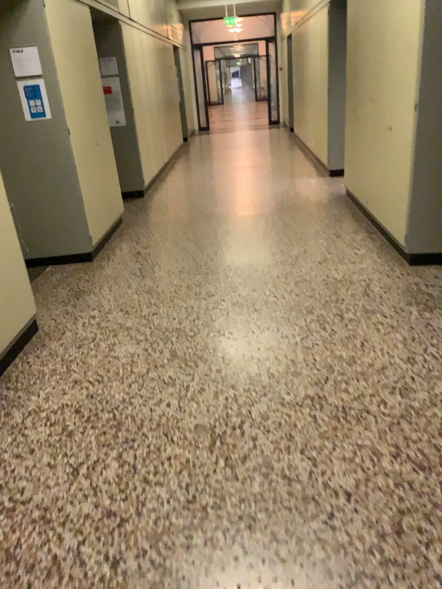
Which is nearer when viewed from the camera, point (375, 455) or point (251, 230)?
point (375, 455)

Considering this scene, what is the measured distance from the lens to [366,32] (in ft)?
14.4

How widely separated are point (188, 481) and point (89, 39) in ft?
14.0

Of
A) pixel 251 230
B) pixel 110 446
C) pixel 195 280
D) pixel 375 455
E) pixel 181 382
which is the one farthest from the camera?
pixel 251 230

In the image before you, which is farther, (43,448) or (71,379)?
(71,379)

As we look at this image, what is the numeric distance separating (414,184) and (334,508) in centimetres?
247

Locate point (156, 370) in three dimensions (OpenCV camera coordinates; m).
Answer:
(-0.36, 0.46, 2.74)

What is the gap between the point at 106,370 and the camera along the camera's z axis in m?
2.77

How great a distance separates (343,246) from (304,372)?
207 cm

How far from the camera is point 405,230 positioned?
3.61m

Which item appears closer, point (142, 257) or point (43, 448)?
point (43, 448)

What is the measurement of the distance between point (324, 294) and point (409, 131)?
1268mm

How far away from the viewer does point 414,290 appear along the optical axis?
3.42m

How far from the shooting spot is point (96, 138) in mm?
4590

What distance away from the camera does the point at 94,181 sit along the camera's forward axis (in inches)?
178

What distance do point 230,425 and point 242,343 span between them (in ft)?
2.50

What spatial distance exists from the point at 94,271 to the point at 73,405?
196 cm

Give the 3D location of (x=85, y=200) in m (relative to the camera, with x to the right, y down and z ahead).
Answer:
(-1.19, -0.78, 4.31)

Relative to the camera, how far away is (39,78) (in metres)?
3.84

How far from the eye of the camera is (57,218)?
14.0 ft

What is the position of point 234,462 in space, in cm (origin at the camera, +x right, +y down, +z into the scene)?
(6, 72, 203)

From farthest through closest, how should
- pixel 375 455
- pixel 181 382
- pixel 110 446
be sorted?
1. pixel 181 382
2. pixel 110 446
3. pixel 375 455

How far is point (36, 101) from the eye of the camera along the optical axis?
391cm
